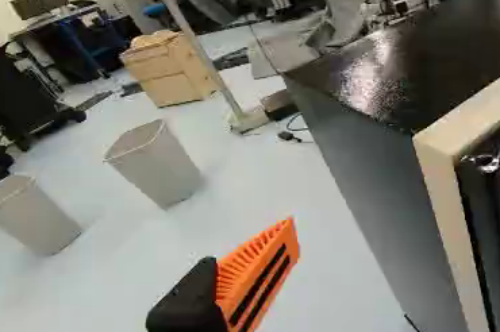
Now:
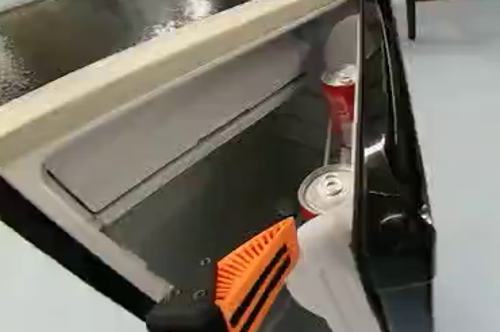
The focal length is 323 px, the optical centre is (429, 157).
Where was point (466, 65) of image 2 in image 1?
out of view
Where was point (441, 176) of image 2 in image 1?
out of view
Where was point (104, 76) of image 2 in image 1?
out of view
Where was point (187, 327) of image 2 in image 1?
on the gripper
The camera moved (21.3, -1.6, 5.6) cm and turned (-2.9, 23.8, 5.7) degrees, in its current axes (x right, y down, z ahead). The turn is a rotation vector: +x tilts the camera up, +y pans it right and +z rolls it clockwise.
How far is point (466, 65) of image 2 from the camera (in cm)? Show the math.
In image 1: out of view, so can't triangulate
Estimated depth ~ 197.6 cm
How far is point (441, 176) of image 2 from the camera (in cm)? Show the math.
In image 1: out of view, so can't triangulate
Estimated depth ~ 128.1 cm
